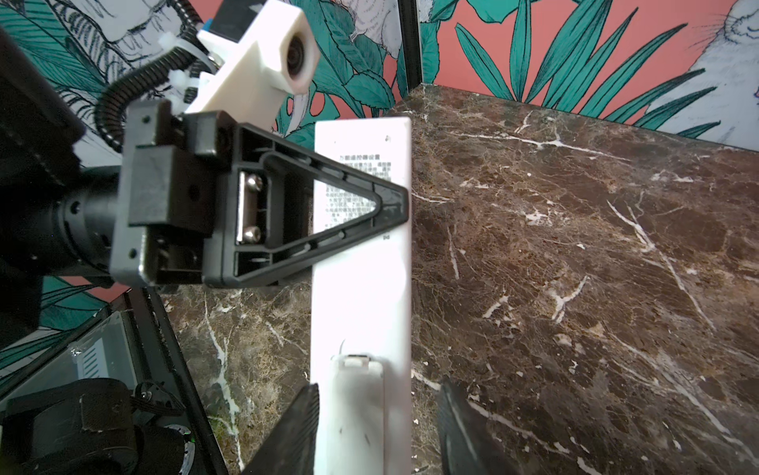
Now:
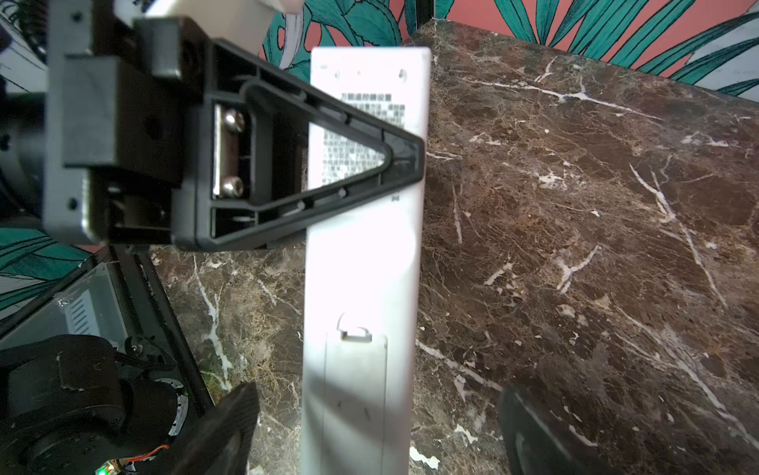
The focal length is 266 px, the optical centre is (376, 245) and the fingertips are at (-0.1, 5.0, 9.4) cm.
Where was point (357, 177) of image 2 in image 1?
[354, 221]
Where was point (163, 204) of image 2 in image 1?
[196, 251]
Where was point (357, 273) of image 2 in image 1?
[359, 302]
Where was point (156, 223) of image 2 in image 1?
[190, 266]
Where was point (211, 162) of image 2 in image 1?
[236, 216]
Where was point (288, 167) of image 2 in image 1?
[297, 215]
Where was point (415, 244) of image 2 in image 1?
[406, 276]
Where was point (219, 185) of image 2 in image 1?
[242, 234]
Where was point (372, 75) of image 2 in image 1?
[364, 140]
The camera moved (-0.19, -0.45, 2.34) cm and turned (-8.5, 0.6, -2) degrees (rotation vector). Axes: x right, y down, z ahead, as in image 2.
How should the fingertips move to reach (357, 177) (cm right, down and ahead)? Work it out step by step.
Match in image 1: (354, 221)
Lens distortion: small
Corrected for the turn = (354, 221) rotated by (8.5, -0.6, 2) degrees = (352, 180)
Disparity in x = 352 - 357 = -5 px, too small to triangulate
Depth ~ 9.8 cm
Right of the camera ~ -0.7 cm
Down from the camera ~ -2.3 cm
From the fingertips = (right, down, depth) - fingertips = (-0.7, -2.3, 9.8) - (-0.1, 5.0, 9.4) = (-0.6, -7.3, 0.4) cm
Between the fingers? no
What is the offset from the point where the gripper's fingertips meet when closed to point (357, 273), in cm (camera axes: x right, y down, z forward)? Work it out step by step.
Match in image 1: (359, 302)
Lens distortion: small, but non-square pixels can throw off triangulation
Depth ~ 10.8 cm
Right of the camera = (x - centre x) * depth / focal length = (357 - 376) * 10.8 / 266 = -0.8 cm
Down from the camera = (y - centre y) * depth / focal length = (273 - 245) * 10.8 / 266 = 1.1 cm
From the fingertips = (right, down, depth) - fingertips = (-0.8, 1.1, 10.8) - (-0.1, 5.0, 9.4) = (-0.7, -3.9, 1.4) cm
Between the fingers? no
